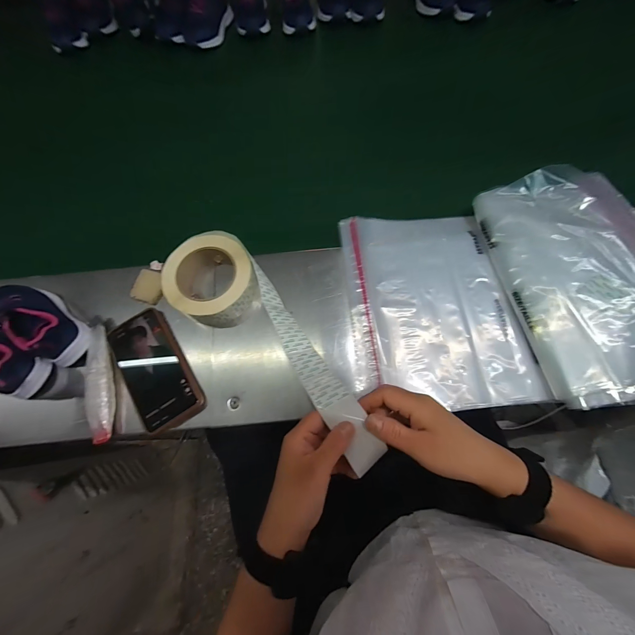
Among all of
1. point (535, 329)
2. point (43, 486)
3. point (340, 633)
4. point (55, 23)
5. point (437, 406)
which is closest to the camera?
point (340, 633)

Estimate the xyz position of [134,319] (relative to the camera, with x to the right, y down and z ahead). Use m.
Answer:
(-0.254, 0.003, 0.411)

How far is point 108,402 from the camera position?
1.221 ft

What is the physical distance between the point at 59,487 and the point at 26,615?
188 millimetres

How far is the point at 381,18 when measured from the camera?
2.134 ft

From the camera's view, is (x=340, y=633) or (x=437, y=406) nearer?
(x=340, y=633)

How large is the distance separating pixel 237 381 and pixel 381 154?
722mm

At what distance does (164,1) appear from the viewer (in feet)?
2.01

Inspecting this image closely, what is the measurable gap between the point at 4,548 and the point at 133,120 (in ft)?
3.00

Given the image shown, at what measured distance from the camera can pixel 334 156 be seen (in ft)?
2.68

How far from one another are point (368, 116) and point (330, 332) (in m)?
0.66

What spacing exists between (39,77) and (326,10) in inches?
27.17

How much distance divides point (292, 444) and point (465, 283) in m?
0.32

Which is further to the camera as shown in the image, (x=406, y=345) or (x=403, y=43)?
(x=403, y=43)

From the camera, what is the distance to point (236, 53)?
26.89 inches

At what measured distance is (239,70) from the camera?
0.71 m

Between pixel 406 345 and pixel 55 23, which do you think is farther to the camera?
pixel 55 23

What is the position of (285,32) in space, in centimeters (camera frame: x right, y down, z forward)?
(-7.0, -62.0, 64.5)

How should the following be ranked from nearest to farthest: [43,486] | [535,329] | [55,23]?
[535,329], [43,486], [55,23]

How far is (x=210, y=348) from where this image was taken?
1.332 feet

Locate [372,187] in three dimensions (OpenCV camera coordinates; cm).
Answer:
(15.6, -36.7, 83.6)

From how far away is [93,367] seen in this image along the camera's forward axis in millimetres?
381

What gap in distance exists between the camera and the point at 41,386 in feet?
1.28
